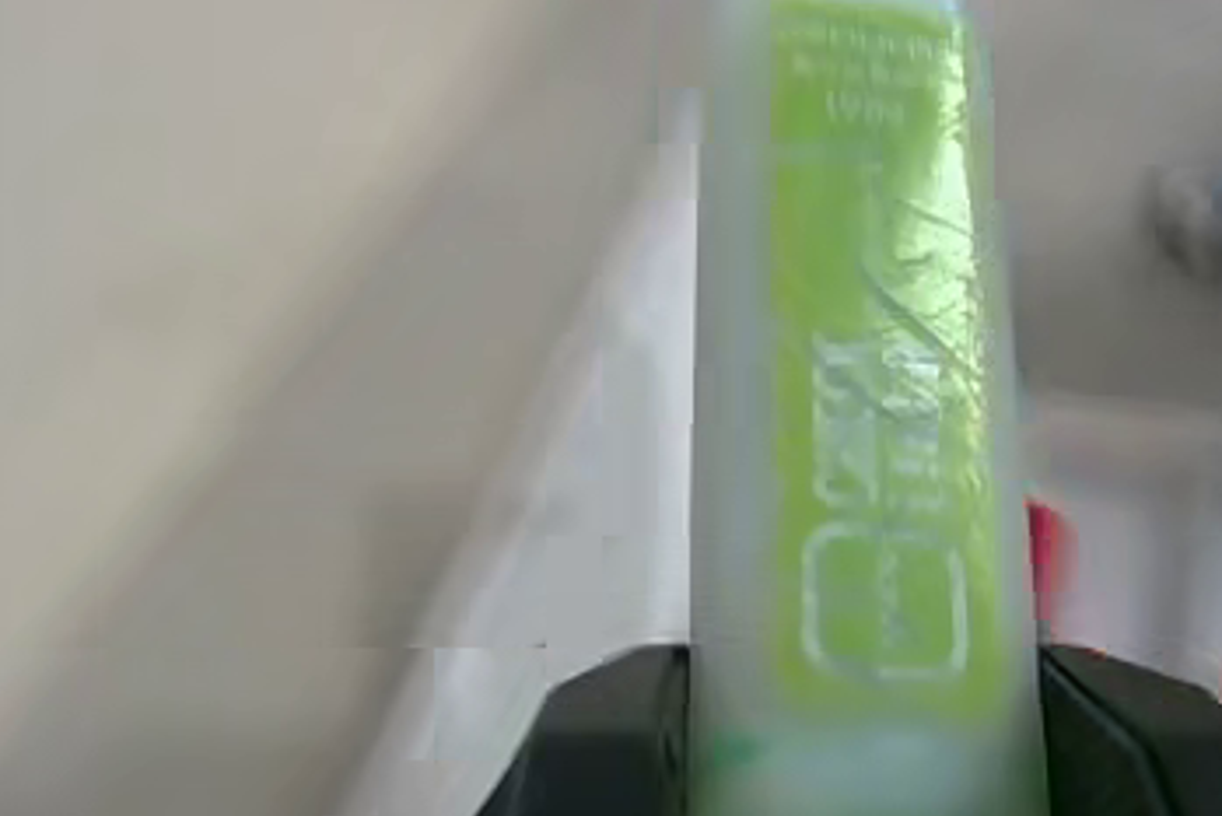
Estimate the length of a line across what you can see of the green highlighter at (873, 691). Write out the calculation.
Real size ≈ 2.3 cm
Edge pixels: (695, 691), (1038, 691)
Size in the image = 1038 - 695 = 343 px
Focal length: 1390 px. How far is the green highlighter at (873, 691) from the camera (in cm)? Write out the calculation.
Depth = focal length * real size / size in the image = 1390 * 2.3 / 343 = 9.3 cm
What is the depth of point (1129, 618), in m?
0.271
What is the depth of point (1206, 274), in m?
0.334
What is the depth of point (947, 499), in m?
0.097
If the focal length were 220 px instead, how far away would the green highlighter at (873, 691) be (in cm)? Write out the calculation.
Depth = focal length * real size / size in the image = 220 * 2.3 / 343 = 1.5 cm
